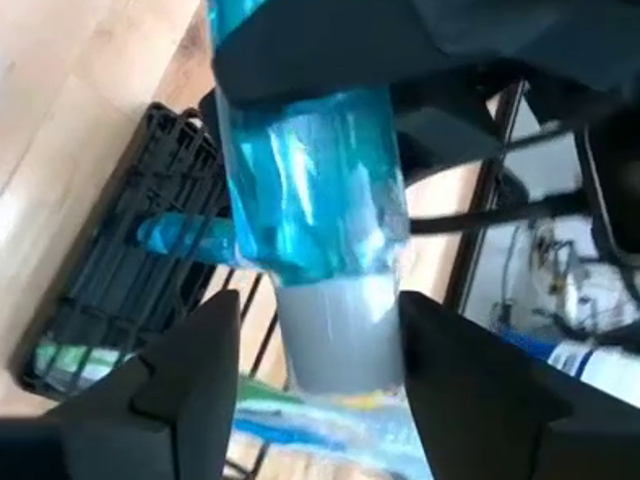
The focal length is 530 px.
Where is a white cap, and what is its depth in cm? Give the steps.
Position in the image: (338, 311)
Opposite edges: (283, 341), (398, 332)
Apparent size = sqrt((398 - 283)^2 + (341 - 332)^2) = 115 px
Actual size ≈ 2.1 cm
Depth = focal length * actual size / apparent size = 530 * 2.1 / 115 = 9.7 cm
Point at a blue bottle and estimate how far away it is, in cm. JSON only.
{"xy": [317, 189], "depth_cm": 9.5}
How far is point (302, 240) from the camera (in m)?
0.096
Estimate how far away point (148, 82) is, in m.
0.282
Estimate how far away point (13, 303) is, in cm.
24.2
